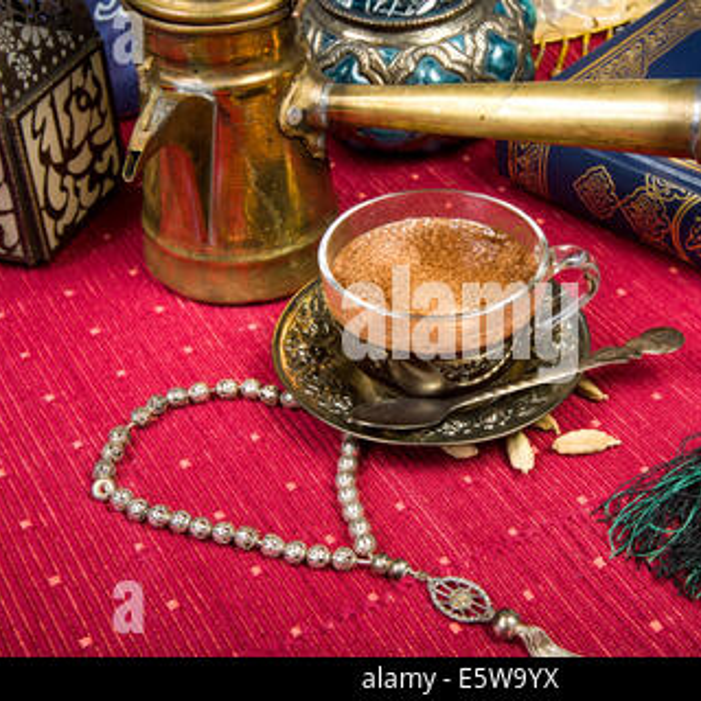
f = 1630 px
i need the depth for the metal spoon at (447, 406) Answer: Roughly 549 millimetres.
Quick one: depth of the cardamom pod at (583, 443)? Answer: 565 millimetres from the camera.
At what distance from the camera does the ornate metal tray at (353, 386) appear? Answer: 568 millimetres or so.
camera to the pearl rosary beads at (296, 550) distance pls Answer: Depth: 529 millimetres.
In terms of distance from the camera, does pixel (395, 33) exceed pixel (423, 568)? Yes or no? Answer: Yes.
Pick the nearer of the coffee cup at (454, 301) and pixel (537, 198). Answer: The coffee cup at (454, 301), by the look of it.
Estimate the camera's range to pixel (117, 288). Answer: 637 millimetres.
